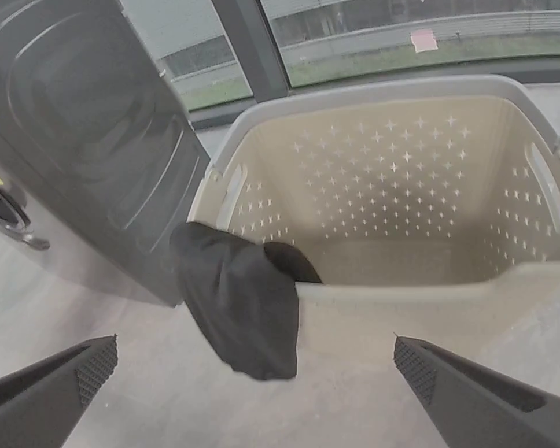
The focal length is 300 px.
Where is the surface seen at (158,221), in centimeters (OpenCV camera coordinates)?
(-24.8, -0.2, 58.6)

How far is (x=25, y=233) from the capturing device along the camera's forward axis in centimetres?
52.9

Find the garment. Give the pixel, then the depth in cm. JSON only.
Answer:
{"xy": [243, 301], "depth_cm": 24.4}

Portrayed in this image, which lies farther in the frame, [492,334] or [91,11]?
[91,11]

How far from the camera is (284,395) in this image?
49.8cm

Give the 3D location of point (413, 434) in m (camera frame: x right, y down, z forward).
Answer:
(0.209, 0.327, 0.402)

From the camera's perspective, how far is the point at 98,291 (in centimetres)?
76.7

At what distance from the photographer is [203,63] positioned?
0.926 meters

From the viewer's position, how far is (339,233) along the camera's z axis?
2.018ft

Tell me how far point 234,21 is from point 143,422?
97.3 cm

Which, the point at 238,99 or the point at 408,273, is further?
the point at 238,99

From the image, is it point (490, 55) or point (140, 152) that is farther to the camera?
point (490, 55)

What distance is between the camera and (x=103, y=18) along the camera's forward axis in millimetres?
412

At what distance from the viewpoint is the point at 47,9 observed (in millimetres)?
309

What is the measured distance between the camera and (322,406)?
0.471 meters

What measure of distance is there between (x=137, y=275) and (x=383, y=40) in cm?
91.2

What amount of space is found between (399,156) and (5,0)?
0.624m

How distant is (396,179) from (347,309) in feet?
0.872
